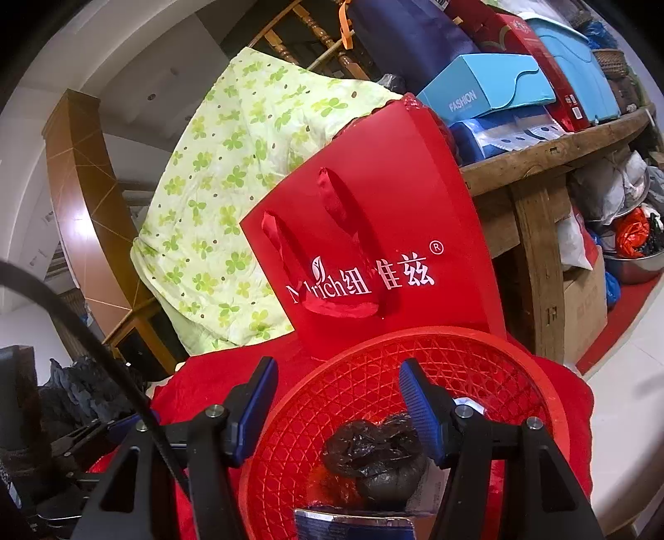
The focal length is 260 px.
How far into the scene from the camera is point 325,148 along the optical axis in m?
0.224

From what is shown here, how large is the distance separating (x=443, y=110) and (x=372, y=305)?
1.332ft

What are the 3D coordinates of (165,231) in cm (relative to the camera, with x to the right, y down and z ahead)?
(-87.3, -31.1, 106.2)

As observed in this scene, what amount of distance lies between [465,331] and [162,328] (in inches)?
54.63

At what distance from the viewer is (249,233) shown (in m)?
0.403

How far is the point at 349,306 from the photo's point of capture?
322mm

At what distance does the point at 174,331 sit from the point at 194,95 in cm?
285.8

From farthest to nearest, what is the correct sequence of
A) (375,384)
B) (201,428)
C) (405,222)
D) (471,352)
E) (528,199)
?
(528,199) → (375,384) → (405,222) → (471,352) → (201,428)

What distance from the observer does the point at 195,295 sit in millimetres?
1059

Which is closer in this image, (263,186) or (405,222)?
(405,222)

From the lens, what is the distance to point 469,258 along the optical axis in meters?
0.200

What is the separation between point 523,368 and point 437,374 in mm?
98

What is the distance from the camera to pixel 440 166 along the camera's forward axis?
0.584 ft

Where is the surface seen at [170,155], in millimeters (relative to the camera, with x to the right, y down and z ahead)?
(-2417, -1991, 2740)

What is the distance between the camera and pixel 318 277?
351mm

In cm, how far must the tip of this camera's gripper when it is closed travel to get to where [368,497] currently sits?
10.9

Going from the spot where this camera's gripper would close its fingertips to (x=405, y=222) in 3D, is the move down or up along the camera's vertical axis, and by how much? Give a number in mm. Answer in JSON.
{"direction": "up", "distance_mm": 100}

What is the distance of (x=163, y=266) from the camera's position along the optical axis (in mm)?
1074

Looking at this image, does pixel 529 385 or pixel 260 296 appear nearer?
pixel 529 385

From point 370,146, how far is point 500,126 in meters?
0.312

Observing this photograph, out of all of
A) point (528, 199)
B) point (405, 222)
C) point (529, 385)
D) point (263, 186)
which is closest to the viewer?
point (529, 385)

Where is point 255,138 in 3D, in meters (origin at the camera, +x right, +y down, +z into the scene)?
(-0.299, -0.567, 0.785)

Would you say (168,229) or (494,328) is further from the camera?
(168,229)

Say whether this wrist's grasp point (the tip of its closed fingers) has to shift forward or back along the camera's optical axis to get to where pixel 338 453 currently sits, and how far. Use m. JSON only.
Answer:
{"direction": "forward", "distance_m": 0.046}

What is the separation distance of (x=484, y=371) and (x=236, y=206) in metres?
1.114

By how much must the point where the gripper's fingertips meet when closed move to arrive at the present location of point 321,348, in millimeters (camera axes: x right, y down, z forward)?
(-26, 59, 299)

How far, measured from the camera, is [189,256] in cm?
106.8
